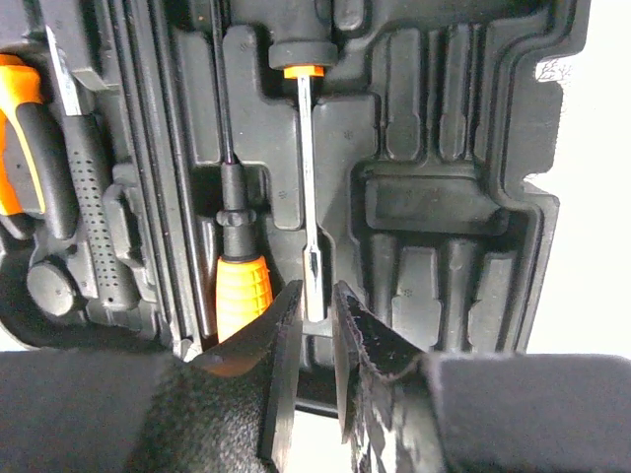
<question>Tell me the depth offset from the stowed screwdriver at column 308, row 177 to the point at column 111, row 126. Tell me briefly.</question>
<answer>That's about 4.4 cm.</answer>
